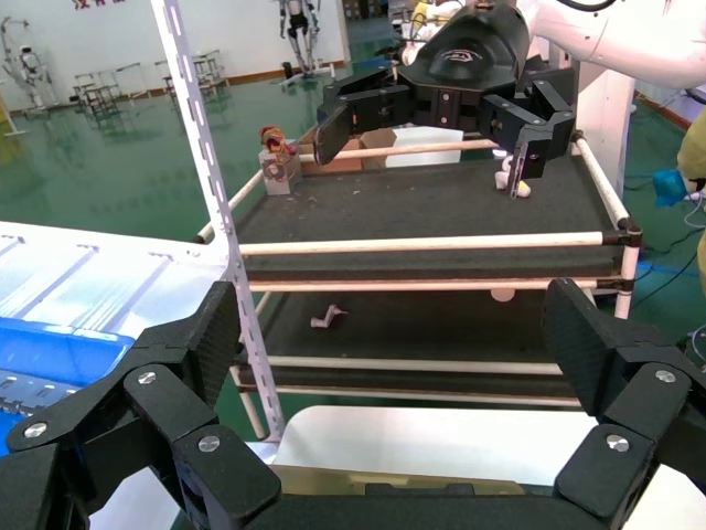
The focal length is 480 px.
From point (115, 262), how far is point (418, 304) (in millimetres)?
1076

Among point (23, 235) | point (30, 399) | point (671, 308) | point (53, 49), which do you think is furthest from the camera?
point (53, 49)

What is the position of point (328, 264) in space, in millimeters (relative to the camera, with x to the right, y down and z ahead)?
(-60, -1, 1188)

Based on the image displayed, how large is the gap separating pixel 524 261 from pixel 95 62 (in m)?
6.258

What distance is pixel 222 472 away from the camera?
0.080 metres

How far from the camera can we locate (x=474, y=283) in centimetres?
109.8

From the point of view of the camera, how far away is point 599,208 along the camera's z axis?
120.4cm

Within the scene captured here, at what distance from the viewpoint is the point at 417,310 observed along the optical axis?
61.02 inches

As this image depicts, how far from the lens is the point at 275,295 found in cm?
172.2

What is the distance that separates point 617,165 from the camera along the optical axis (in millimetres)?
2210

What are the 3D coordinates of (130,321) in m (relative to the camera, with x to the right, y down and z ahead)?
(-0.260, 0.067, 0.565)

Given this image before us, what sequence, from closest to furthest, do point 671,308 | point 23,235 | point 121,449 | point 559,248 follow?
point 121,449 < point 23,235 < point 559,248 < point 671,308

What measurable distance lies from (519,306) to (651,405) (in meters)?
1.488

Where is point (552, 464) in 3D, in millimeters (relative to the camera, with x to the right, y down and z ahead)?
(286, 286, 676)

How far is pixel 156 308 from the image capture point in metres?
0.585

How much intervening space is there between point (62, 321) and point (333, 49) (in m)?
5.805

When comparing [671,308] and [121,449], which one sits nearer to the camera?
[121,449]

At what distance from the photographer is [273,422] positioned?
2.699 feet

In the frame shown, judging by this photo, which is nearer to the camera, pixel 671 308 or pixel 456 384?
pixel 456 384

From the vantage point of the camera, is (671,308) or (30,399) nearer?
(30,399)

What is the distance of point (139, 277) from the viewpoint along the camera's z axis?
63.5cm

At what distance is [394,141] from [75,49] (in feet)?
17.896

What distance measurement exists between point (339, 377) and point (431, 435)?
679 millimetres
